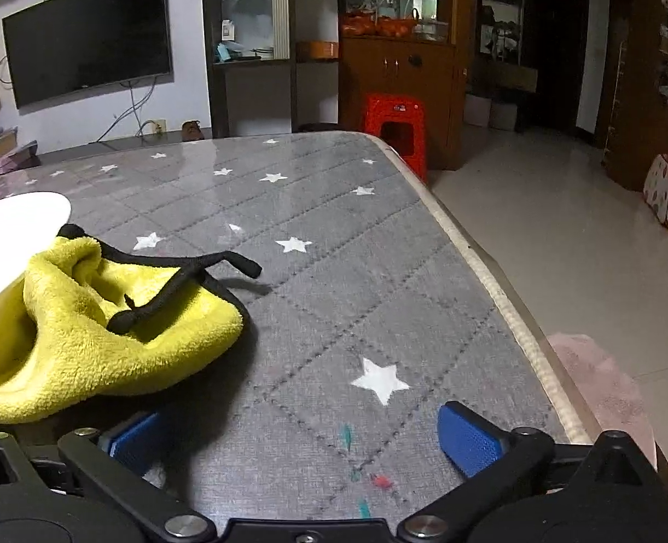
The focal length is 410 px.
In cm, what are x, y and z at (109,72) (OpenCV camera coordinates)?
(-121.9, -114.4, 184.5)

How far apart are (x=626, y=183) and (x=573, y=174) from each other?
21.56 inches

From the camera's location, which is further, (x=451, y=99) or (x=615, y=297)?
(x=451, y=99)

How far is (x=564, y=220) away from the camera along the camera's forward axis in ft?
6.491

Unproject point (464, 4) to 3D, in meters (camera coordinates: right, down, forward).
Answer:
(0.780, -1.569, 1.936)

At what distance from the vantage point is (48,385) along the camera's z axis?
101 millimetres

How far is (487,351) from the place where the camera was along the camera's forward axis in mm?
190

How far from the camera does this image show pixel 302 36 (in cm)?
184.3

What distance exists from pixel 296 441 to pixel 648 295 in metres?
1.901

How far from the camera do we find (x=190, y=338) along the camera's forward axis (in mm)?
137

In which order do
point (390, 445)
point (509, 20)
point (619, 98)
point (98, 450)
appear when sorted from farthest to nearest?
point (509, 20) > point (619, 98) > point (390, 445) > point (98, 450)

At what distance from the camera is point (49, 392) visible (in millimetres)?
101

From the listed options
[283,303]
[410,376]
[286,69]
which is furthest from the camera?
[286,69]

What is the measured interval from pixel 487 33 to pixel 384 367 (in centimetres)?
433.9

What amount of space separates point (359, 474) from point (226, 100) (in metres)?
2.047

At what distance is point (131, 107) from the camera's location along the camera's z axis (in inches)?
79.13

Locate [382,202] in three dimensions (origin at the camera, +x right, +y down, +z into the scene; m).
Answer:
(0.040, -0.057, 0.336)

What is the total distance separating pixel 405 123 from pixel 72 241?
78.32 inches

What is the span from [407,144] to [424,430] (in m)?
2.005

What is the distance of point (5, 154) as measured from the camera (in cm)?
179.4

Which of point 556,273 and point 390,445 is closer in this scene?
point 390,445

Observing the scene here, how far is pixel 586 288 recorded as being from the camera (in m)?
1.434

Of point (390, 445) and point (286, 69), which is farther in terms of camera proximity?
point (286, 69)
